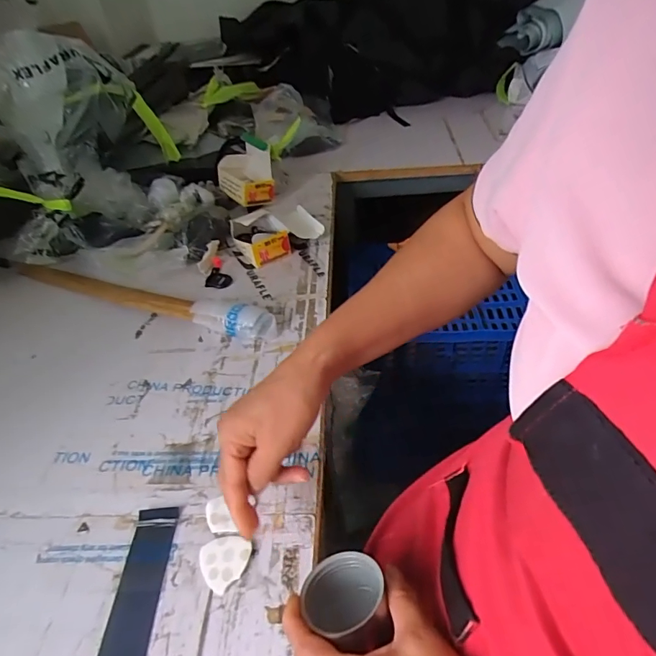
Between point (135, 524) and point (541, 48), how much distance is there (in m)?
1.380

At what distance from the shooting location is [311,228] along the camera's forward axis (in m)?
0.736

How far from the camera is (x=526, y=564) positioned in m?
0.243

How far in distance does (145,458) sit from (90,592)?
0.127 meters

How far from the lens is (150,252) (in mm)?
696

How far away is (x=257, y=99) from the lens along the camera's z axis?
3.441ft

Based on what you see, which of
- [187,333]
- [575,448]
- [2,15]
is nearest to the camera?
[575,448]

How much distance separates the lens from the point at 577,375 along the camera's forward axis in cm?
18.2

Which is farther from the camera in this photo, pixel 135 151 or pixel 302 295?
pixel 135 151

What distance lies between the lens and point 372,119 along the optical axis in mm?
1180

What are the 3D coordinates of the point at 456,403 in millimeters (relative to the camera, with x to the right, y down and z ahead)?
(275, 161, 939)

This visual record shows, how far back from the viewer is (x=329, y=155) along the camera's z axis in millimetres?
1031

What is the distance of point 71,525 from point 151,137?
0.762m

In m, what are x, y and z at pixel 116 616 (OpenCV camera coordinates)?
(-0.174, 0.237, 0.361)

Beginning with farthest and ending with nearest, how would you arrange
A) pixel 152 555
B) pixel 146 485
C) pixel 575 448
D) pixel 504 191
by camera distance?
pixel 146 485
pixel 152 555
pixel 504 191
pixel 575 448

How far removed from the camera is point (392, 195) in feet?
3.261

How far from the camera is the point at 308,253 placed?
0.720 metres

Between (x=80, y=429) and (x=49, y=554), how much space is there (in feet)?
0.461

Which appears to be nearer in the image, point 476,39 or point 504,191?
point 504,191

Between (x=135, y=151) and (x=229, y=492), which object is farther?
(x=135, y=151)

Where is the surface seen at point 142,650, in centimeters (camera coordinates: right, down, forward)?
(-14.5, 25.2, 34.2)

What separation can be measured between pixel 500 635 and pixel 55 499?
42.1 centimetres

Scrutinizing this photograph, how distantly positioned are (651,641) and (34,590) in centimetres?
45.1
